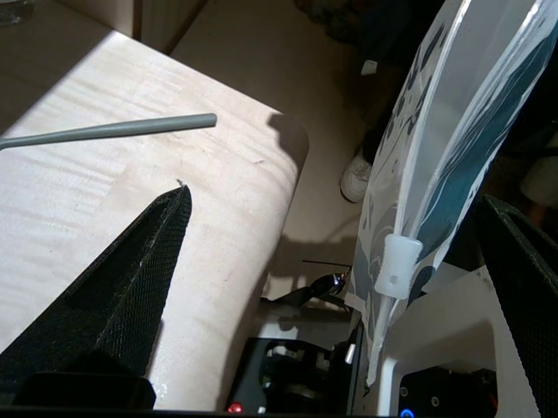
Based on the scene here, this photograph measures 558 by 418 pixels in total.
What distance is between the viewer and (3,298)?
0.22 m

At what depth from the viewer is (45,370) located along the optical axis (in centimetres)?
6.6

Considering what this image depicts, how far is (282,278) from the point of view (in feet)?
3.50

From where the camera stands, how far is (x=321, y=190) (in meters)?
1.28

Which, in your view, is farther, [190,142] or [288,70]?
[288,70]

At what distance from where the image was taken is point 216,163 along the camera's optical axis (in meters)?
0.32

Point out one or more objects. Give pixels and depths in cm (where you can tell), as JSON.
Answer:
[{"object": "white zip slider", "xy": [397, 266]}, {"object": "toothbrush", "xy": [82, 133], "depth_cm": 28.3}, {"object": "pale table", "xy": [47, 244], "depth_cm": 24.3}]

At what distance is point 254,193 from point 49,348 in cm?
24.8

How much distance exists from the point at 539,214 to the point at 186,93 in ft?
4.76

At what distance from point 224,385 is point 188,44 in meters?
1.39

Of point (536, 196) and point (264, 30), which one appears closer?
point (536, 196)

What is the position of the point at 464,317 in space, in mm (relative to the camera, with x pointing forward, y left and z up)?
(254, -130, -76)

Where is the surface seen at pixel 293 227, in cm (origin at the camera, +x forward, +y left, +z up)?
(116.6, -5.0, -5.7)

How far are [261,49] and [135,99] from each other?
1331 millimetres

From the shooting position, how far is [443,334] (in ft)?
0.90

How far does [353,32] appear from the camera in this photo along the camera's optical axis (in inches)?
69.11

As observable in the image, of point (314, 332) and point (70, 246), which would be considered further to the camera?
point (314, 332)

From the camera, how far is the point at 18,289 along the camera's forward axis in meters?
0.23
